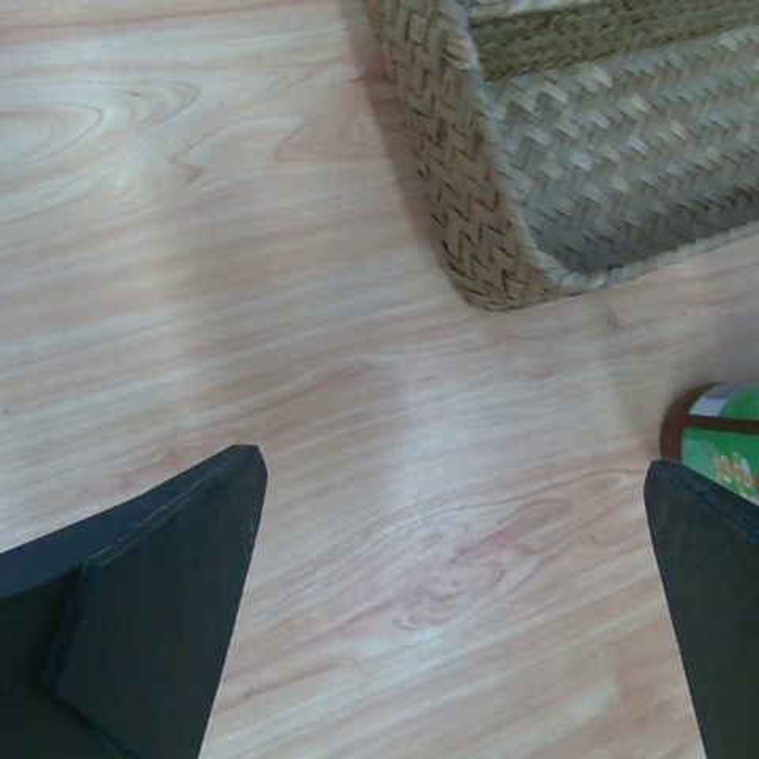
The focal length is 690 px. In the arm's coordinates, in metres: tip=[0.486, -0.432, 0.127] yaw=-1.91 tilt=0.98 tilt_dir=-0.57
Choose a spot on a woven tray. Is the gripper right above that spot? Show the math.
Woven tray: pixel (636, 127)
Spot straight below the gripper: (358, 454)
Gap right in the picture ≈ 0.111 m
Gap up in the picture ≈ 0.139 m
Picture right, in the arm's axes = (cos(yaw), sin(yaw)) = (cos(-1.91), sin(-1.91)) = (-0.333, -0.943)
Picture up, in the arm's axes = (-sin(yaw), cos(yaw)) = (0.943, -0.333)
Move = gap right × picture right + gap up × picture up = 0.111 × (-0.333, -0.943) + 0.139 × (0.943, -0.333) = (0.094, -0.151) m
Goal = tip + move = (0.486, -0.432) + (0.094, -0.151) = (0.580, -0.583) m
Distance to move = √(0.094² + (-0.151)²) = 0.178 m
Lined up (within 0.02 m)? 0.178 ≥ 0.02, so no
